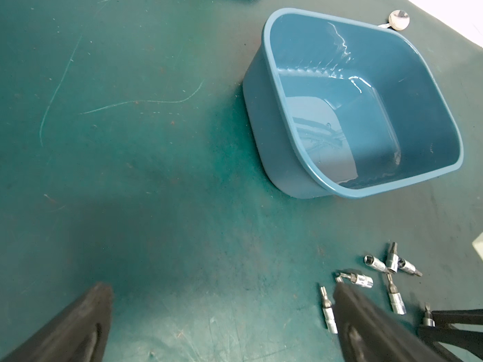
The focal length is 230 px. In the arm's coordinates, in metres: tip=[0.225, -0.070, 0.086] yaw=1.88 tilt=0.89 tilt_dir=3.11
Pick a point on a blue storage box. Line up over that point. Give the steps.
Blue storage box: pixel (356, 131)
Where the gripper would land: (182, 282)
Error right in the image ≈ 0.203 m
Error up in the image ≈ 0.149 m
Image right, in the arm's axes = (cos(yaw), sin(yaw)) = (cos(1.88), sin(1.88)) = (-0.304, 0.953)
Image up, in the arm's axes = (-sin(yaw), cos(yaw)) = (-0.953, -0.304)
Move = error right × image right + error up × image up = 0.203 × (-0.304, 0.953) + 0.149 × (-0.953, -0.304) = (-0.204, 0.148) m
Goal = tip + move = (0.225, -0.070) + (-0.204, 0.148) = (0.021, 0.078) m
Length of the move = √((-0.204)² + 0.148²) = 0.252 m
Lined up to begin with (within 0.02 m)? 0.252 ≥ 0.02, so no
